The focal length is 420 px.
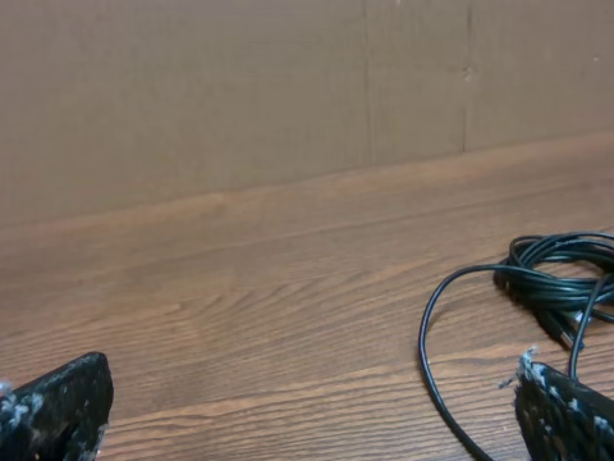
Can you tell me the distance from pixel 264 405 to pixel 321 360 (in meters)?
0.05

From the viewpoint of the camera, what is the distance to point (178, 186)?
61.6 centimetres

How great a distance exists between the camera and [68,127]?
56.2 cm

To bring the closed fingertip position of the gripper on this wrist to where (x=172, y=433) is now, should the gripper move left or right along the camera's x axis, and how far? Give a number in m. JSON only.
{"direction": "left", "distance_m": 0.093}

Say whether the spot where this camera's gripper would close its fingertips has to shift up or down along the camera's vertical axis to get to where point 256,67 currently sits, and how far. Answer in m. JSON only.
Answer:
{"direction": "up", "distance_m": 0.249}

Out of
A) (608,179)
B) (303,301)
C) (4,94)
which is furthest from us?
(4,94)

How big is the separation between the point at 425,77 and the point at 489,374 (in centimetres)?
43.5

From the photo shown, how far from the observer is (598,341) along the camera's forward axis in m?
0.29

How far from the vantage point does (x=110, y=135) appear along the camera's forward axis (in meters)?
0.57

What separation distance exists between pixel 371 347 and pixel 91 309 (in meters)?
0.28

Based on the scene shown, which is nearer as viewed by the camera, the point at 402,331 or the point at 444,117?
the point at 402,331

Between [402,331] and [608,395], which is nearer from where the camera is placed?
[608,395]

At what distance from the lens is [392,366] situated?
11.91 inches

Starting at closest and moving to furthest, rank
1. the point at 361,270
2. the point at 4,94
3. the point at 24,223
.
the point at 361,270
the point at 4,94
the point at 24,223

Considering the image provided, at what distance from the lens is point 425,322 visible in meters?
0.30

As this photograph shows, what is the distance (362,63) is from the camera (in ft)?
1.84

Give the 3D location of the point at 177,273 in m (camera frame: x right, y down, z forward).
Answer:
(-0.139, 0.046, 0.450)

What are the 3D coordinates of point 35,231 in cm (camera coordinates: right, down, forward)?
(-38.2, 0.1, 59.2)

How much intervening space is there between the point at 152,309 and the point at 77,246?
0.20m

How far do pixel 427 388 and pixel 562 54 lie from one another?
1.806 ft

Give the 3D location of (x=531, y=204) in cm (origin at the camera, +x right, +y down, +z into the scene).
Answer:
(26.2, -3.1, 47.4)

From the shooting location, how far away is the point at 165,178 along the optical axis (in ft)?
2.00

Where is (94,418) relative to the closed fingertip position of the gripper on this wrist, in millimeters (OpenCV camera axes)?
(-48, 7, -5)

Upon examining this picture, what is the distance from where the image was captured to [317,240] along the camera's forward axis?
0.47 meters

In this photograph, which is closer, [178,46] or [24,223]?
[178,46]

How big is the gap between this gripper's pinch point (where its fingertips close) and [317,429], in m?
0.20

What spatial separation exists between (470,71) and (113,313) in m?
0.55
